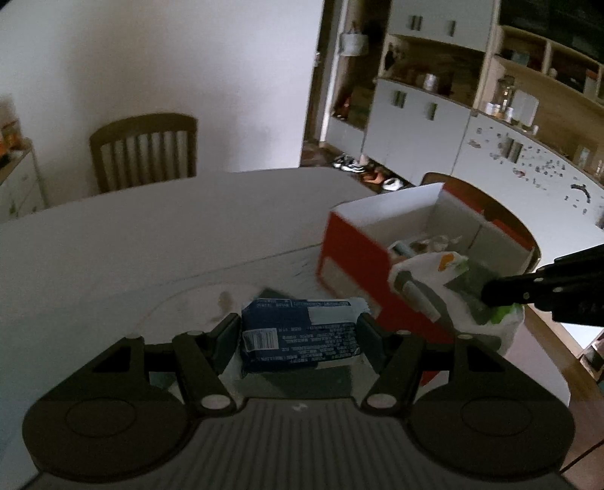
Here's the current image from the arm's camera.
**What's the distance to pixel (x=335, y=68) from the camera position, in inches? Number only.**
100

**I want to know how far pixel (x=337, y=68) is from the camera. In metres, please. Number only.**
2.56

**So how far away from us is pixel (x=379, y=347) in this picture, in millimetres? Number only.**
114

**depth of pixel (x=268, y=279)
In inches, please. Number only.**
15

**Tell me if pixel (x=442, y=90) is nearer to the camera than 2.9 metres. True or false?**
true

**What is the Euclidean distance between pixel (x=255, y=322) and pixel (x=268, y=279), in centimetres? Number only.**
23

